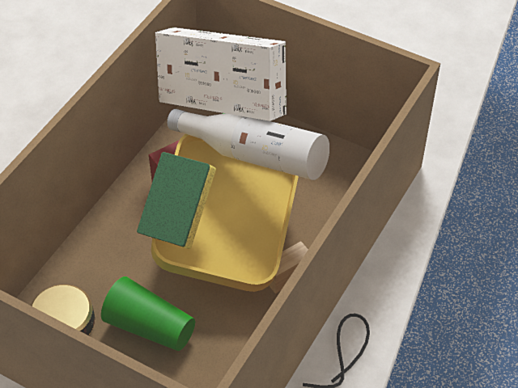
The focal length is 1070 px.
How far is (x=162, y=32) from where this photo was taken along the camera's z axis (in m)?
1.46

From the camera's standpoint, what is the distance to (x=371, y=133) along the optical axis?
5.320 feet

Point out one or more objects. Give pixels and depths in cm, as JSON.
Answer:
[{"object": "sponge", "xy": [176, 200], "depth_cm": 138.7}, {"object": "tray", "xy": [233, 223], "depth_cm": 147.1}]

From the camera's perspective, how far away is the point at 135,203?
1585 mm

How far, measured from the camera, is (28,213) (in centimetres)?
142.0

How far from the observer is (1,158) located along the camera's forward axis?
1643mm

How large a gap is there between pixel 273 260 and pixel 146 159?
0.983ft

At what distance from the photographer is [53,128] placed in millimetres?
1388

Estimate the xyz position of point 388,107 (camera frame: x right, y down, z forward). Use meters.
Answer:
(0.188, -0.126, 1.561)

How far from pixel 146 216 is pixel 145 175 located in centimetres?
22.9

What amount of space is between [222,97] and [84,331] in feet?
1.19

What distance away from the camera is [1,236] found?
138.0 cm

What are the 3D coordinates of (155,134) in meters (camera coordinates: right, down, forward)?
(-0.161, -0.093, 1.670)

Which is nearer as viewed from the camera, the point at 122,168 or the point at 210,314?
the point at 210,314

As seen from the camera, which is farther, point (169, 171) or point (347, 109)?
point (347, 109)

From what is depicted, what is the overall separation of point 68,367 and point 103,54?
2.231ft

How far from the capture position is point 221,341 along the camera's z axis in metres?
1.44

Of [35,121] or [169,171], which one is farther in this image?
[35,121]
